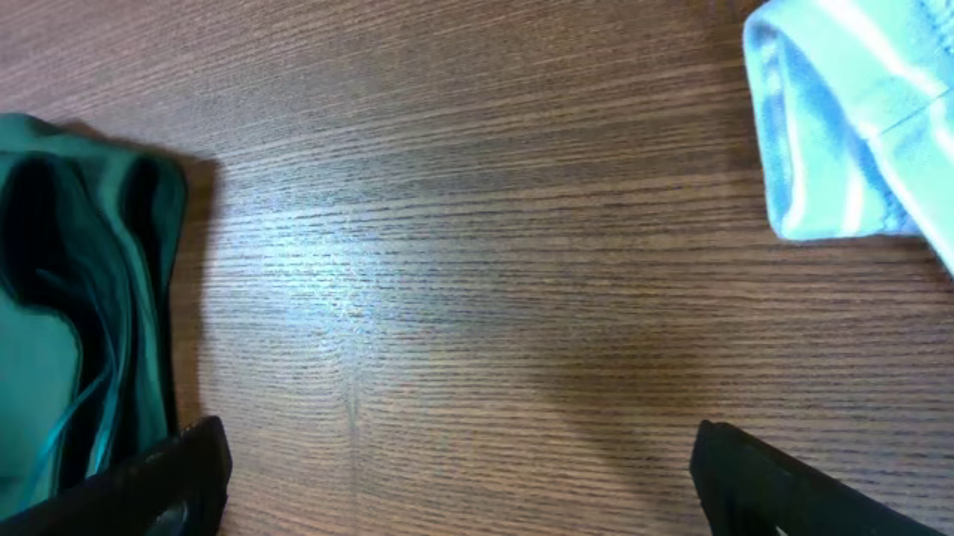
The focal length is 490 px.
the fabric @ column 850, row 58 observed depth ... 4 in
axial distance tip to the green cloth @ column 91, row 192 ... 4 in
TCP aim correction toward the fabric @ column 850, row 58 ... right: 3 in; up: 3 in
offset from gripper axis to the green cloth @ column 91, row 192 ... left: 6 in; up: 1 in
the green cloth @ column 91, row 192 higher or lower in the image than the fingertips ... higher
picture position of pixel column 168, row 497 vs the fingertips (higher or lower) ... lower
